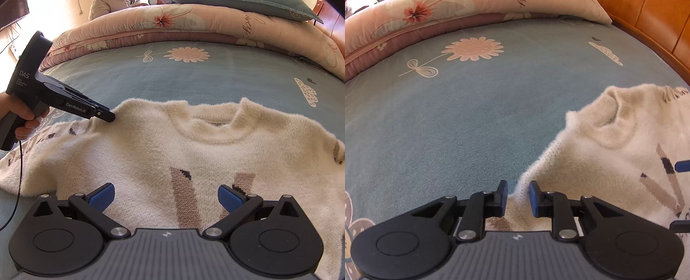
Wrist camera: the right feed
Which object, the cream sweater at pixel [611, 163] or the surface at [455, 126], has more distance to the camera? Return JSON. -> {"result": "surface at [455, 126]"}
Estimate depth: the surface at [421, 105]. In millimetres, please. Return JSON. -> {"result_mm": 244}
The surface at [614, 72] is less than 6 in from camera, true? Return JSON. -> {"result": false}
